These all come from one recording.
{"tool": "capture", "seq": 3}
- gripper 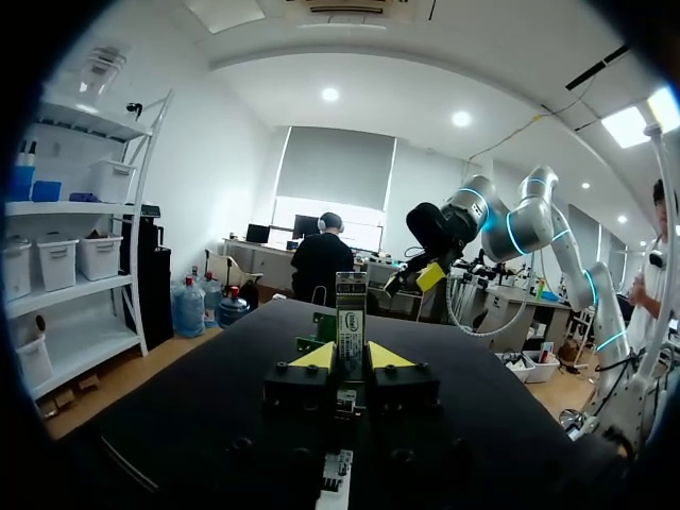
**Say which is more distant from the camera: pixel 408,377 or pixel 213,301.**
Of the pair pixel 408,377 and pixel 213,301, the one farther out is pixel 213,301.

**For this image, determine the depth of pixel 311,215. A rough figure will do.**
From where the picture was taken, pixel 311,215 is about 2.9 m away.

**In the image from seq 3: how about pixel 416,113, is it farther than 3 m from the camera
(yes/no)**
No.

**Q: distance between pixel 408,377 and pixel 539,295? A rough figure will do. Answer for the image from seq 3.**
As the crow flies, pixel 408,377 to pixel 539,295 is 2.5 m.

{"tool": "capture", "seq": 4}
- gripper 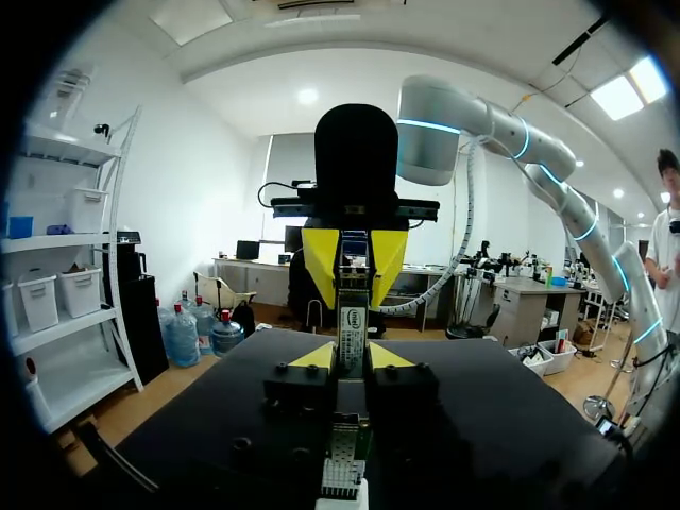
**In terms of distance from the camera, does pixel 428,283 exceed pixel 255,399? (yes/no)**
Yes.

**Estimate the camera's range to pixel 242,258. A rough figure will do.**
In camera coordinates, pixel 242,258 has a depth of 2.5 m.

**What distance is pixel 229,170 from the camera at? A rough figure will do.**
The distance from the camera to pixel 229,170 is 2.5 m.

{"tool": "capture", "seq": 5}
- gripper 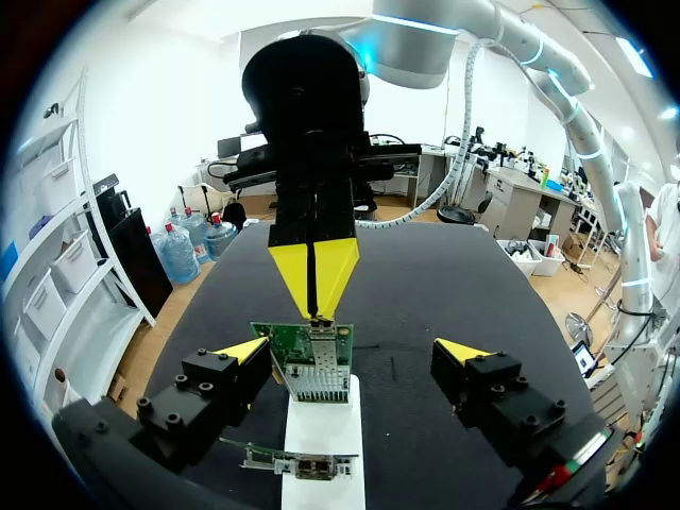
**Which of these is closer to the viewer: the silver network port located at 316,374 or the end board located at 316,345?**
In this photo, of the silver network port located at 316,374 and the end board located at 316,345, the one closer to the camera is the end board.

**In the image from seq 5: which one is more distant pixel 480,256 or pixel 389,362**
Seen from the camera, of pixel 480,256 and pixel 389,362 the further one is pixel 480,256.

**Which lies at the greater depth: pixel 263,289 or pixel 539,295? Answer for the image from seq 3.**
Of the pair pixel 263,289 and pixel 539,295, the one farther out is pixel 263,289.

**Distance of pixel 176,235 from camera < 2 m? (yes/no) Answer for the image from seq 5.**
Yes.

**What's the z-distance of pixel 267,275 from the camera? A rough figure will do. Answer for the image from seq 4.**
The range from the camera to pixel 267,275 is 3.1 m.

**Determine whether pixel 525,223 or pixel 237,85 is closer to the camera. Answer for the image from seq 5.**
Of the two, pixel 525,223 and pixel 237,85, the one nearest the camera is pixel 525,223.

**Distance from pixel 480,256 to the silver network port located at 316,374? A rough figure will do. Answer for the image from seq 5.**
The 3D distance between the silver network port located at 316,374 and pixel 480,256 comes to 0.5 m.

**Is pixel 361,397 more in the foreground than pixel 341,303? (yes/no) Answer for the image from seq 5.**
Yes.

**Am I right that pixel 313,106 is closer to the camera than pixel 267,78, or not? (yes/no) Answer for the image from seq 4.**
No.

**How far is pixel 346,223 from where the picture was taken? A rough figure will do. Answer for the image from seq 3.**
Pixel 346,223 appears at a camera distance of 3.1 m.

